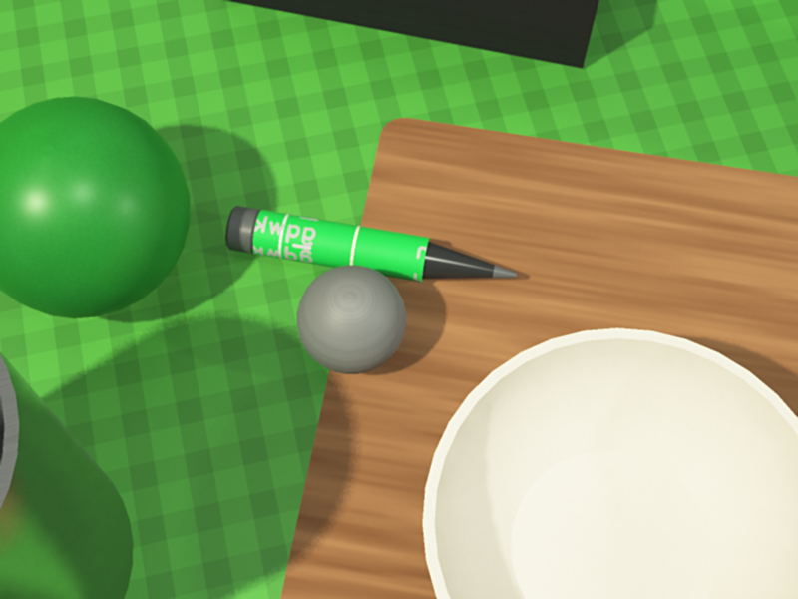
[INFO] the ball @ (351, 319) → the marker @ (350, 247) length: 3.7 centimeters.
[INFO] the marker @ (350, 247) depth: 36.8 centimeters.
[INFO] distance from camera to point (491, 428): 33.6 centimeters.
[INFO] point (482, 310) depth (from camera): 37.4 centimeters.
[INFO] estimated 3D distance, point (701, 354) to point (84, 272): 17.6 centimeters.
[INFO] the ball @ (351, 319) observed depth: 33.8 centimeters.
